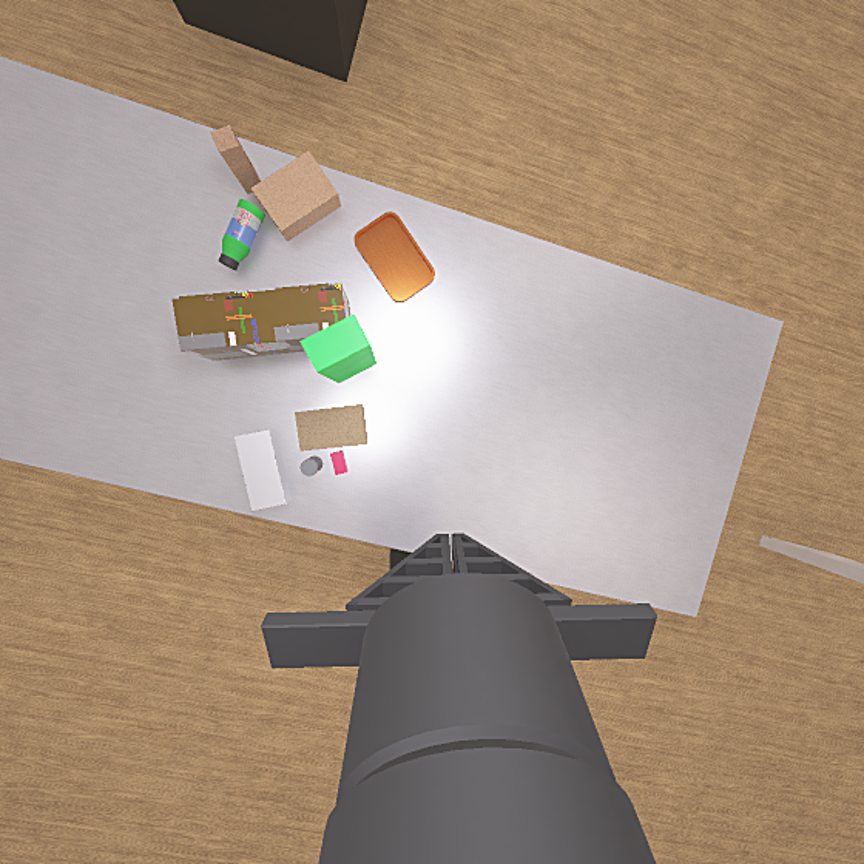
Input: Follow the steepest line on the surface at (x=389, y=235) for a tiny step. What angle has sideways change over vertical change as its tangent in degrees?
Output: 90 deg
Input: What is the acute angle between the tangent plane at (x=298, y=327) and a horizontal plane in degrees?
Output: 0 deg
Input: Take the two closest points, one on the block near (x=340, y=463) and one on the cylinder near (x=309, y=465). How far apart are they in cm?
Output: 1.9 centimeters
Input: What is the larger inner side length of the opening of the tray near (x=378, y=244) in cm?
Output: 13.6 centimeters
